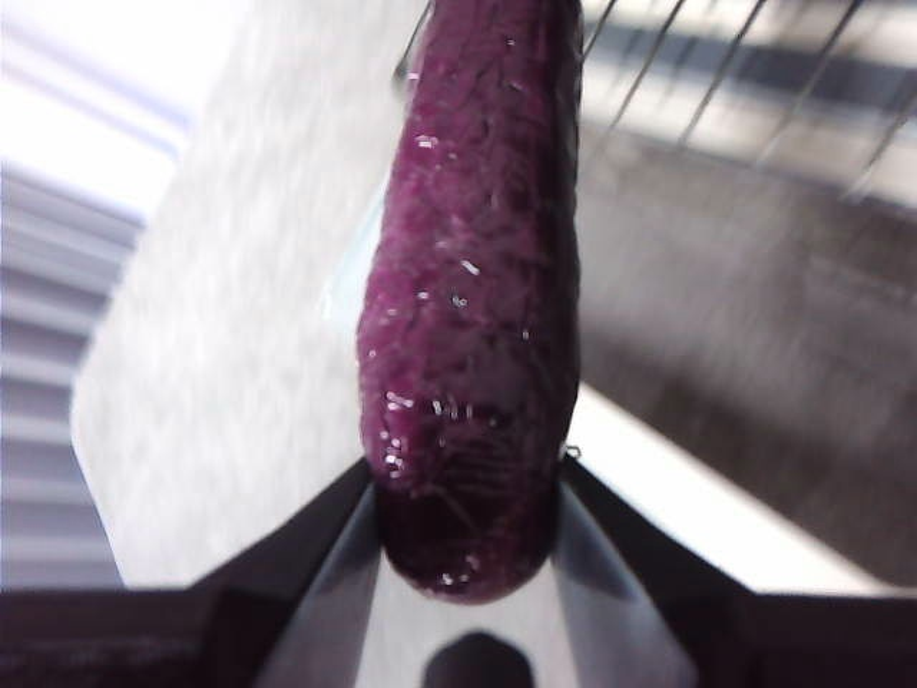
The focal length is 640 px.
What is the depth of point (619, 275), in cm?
26.3
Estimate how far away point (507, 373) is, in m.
0.104
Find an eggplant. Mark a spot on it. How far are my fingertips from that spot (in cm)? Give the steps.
Where the fingertips would meet: pixel (469, 466), depth ≈ 13.4 cm
Eggplant: pixel (469, 343), depth ≈ 10.5 cm
Forward = object depth − fingertip depth = 10.5 − 13.4 = -2.9 cm
Right of the fingertips ≈ 0.0 cm
Down from the fingertips ≈ -2.6 cm
Distance = √(forward² + right² + down²) = √((-2.9)² + 0.0² + (-2.6)²) = 3.9 cm
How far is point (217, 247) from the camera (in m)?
0.486
